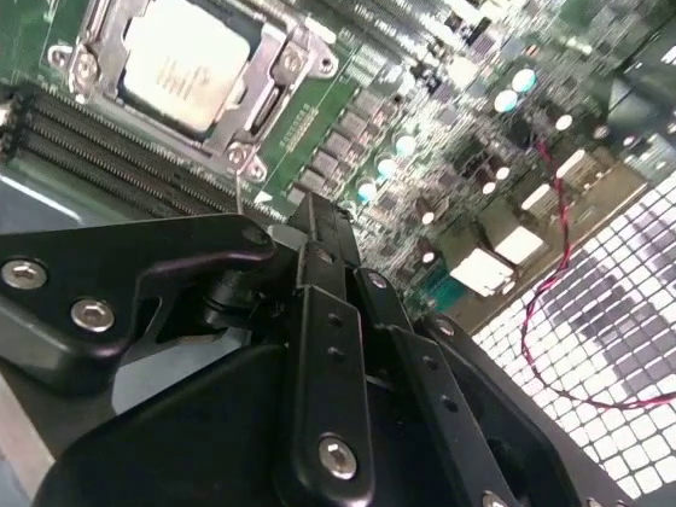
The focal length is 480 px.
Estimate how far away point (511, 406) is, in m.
0.097
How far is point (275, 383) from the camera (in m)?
0.080
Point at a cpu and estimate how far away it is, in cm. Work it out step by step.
Pixel: (184, 58)
Edge pixels: (129, 30), (230, 90)
Apparent size = √((230 − 129)² + (90 − 30)²) = 117 px
Physical size ≈ 4.4 cm
Depth = focal length × physical size / apparent size = 480 × 4.4 / 117 = 18.1 cm
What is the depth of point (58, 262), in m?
0.076
